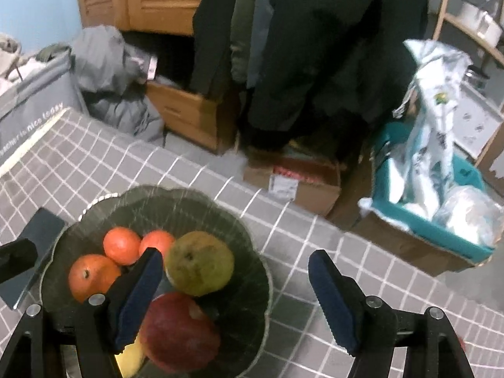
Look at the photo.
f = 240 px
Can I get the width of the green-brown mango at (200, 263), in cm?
roughly 6 cm

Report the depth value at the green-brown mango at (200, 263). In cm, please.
roughly 18 cm

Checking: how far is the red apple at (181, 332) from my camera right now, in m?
roughly 0.15 m

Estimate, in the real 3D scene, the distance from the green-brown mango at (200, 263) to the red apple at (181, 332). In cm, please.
roughly 6 cm

